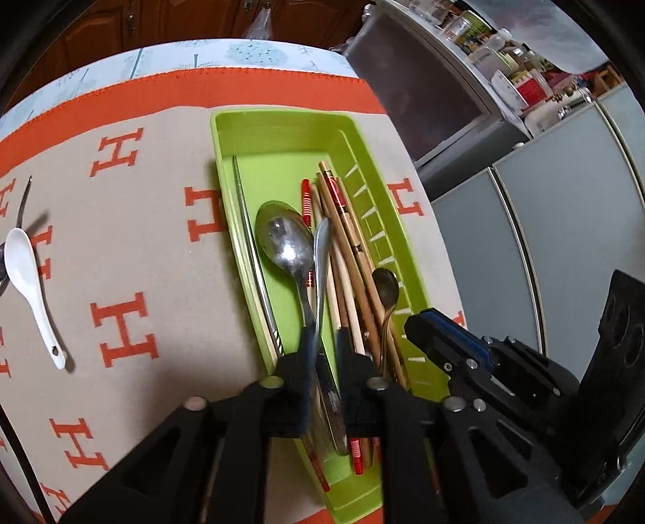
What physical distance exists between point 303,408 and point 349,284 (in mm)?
114

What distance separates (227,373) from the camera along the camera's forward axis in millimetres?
143

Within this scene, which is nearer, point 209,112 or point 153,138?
point 153,138

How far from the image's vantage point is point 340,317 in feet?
0.569

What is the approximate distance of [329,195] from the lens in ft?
0.596

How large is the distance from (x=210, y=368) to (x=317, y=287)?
9.1 centimetres

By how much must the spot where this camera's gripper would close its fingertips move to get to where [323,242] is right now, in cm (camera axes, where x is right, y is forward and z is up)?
(0.2, 4.5, 5.7)

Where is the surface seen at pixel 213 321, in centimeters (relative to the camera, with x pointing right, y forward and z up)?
(-7.0, 14.7, -3.2)

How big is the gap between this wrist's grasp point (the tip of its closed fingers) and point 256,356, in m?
0.052

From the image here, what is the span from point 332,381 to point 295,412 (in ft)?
0.324

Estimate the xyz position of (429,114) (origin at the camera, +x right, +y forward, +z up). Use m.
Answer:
(0.275, 0.487, 0.401)

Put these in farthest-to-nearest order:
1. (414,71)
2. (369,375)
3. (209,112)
(414,71) > (209,112) > (369,375)

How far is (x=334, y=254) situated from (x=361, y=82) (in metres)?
0.267

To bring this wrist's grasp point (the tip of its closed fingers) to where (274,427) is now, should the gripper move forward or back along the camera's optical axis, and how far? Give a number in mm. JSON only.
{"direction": "back", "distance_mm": 69}

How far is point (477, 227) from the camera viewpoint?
0.487m

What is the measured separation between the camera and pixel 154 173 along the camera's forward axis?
14.9cm

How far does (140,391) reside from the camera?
0.379ft

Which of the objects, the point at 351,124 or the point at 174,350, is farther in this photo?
the point at 351,124

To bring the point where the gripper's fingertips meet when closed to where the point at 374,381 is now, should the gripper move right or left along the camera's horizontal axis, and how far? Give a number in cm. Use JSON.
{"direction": "right", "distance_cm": 1.8}

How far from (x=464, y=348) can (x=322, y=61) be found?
0.404 metres

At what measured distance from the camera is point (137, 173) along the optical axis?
5.65 inches

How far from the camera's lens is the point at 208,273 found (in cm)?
15.3

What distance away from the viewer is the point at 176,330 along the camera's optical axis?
0.136 meters

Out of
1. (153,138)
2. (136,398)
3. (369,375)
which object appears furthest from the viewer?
(153,138)

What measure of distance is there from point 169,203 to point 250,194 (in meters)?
0.063

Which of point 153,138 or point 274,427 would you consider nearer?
point 274,427

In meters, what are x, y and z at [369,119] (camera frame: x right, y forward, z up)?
(0.058, 0.250, 0.183)
